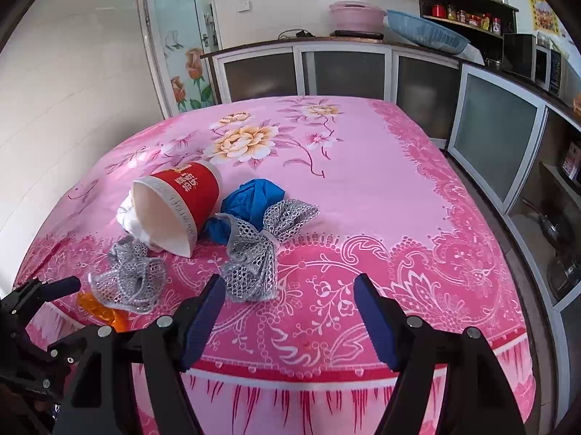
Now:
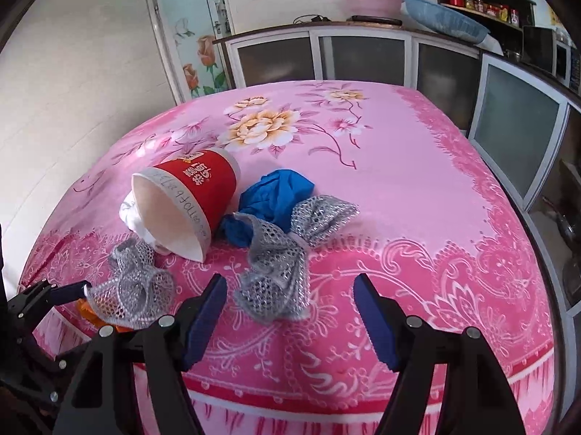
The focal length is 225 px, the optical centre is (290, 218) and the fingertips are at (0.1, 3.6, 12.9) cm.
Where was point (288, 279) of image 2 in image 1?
[259, 267]
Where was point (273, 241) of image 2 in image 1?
[247, 235]
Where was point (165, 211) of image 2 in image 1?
[160, 213]
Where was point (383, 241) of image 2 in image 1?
[344, 237]
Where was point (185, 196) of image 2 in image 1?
[177, 199]
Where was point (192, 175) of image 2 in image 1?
[182, 183]
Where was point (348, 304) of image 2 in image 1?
[311, 289]
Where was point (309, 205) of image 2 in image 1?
[278, 207]
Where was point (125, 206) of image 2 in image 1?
[122, 210]
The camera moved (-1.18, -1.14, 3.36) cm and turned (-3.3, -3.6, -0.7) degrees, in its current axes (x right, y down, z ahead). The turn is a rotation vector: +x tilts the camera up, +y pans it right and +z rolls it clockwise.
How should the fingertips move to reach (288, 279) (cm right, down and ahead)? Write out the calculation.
Same point in image 1: (259, 267)
Lens distortion: small
Corrected for the turn = (259, 267) rotated by (3.3, 3.6, 0.7) degrees = (273, 253)
Parallax in y = 253 - 279 = -26 px
Pixels from centre = 253 - 218 = 35 px
Depth = (focal length × move down - pixels from centre × move ahead) / parallax = (225 × (-1.14) - 35 × 3.36) / (-26) = (-256.5 - 117.6) / (-26) = -374.1 / (-26) = 14.4 cm
Right of the camera ≈ -0.2 cm
Down from the camera ≈ 4.1 cm
From the fingertips = (right, down, depth) - fingertips = (-0.2, 4.1, 14.4) - (0.1, 3.6, 12.9) = (-0.3, 0.5, 1.5) cm
If I closed now, would that point be between the fingertips? maybe
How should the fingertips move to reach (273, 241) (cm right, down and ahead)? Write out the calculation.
Same point in image 1: (247, 235)
Lens distortion: small
Corrected for the turn = (247, 235) rotated by (3.3, 3.6, 0.7) degrees = (261, 221)
Parallax in y = 221 - 241 = -20 px
Pixels from centre = 221 - 218 = 3 px
Depth = (focal length × move down - pixels from centre × move ahead) / parallax = (225 × (-1.14) - 3 × 3.36) / (-20) = (-256.5 - 10.08) / (-20) = -266.58 / (-20) = 13.3 cm
Right of the camera = (x - centre x) × depth / focal length = (273 - 290) × 13.3 / 225 = -1.0 cm
Down from the camera = (y - centre y) × depth / focal length = (241 - 218) × 13.3 / 225 = 1.4 cm
From the fingertips = (right, down, depth) - fingertips = (-1.0, 1.4, 13.3) - (0.1, 3.6, 12.9) = (-1.1, -2.2, 0.4) cm
If I closed now, would that point be between the fingertips? no
